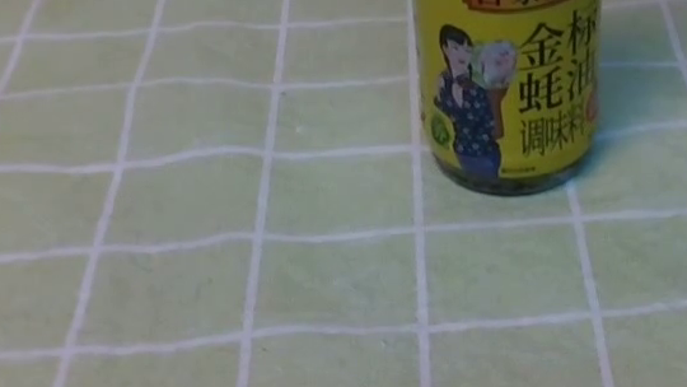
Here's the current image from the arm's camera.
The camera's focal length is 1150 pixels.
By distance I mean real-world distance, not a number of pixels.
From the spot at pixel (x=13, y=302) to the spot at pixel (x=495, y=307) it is 0.140 meters.
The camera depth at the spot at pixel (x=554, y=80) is 0.332 meters.
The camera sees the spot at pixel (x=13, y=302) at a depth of 0.351 meters.
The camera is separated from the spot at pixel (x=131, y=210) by 0.377 meters.
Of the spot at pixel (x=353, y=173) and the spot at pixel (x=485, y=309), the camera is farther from the spot at pixel (x=353, y=173).
